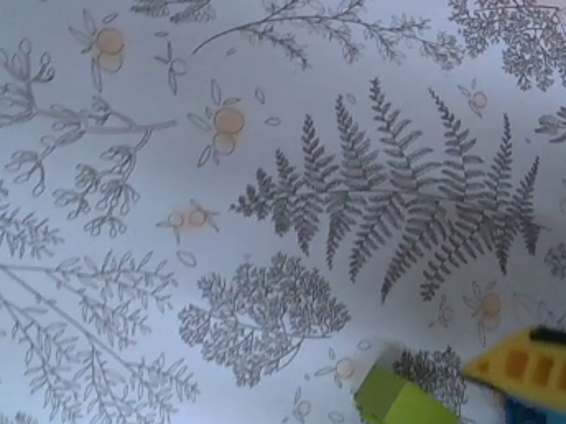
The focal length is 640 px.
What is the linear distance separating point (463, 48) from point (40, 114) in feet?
0.643

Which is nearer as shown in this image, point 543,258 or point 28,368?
point 28,368

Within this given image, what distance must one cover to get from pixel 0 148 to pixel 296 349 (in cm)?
14.8

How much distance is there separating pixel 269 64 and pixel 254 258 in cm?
8.5

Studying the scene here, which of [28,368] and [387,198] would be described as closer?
[28,368]

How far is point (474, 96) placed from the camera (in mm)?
314

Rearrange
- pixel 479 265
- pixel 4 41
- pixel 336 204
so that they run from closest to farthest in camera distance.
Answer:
pixel 4 41, pixel 336 204, pixel 479 265

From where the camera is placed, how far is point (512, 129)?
320 mm

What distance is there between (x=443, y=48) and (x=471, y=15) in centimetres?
2.3

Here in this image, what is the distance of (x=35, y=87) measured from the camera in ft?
0.822

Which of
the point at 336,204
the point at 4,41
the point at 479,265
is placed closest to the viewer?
the point at 4,41

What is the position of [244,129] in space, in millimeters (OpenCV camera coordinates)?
(-17, -36, 277)

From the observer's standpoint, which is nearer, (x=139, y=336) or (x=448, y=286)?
(x=139, y=336)

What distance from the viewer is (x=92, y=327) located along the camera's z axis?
256 mm

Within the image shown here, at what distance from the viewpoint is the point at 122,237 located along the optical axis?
0.260 meters

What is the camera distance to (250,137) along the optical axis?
278mm

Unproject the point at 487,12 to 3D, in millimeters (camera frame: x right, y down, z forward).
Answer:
(100, -97, 317)

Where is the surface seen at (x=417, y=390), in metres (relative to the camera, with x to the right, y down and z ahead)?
(0.056, 0.074, 0.266)

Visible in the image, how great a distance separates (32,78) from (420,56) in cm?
17.3

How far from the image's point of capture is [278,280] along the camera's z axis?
0.921ft

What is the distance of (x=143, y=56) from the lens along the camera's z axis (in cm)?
26.4

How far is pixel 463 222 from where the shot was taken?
31.0 centimetres

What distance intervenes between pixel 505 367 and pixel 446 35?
0.518 ft
